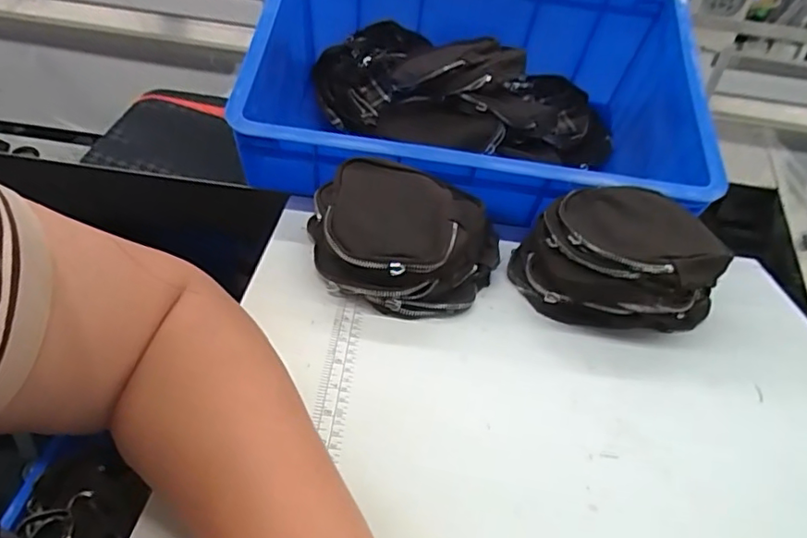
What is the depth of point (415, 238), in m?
0.473
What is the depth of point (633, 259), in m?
0.472
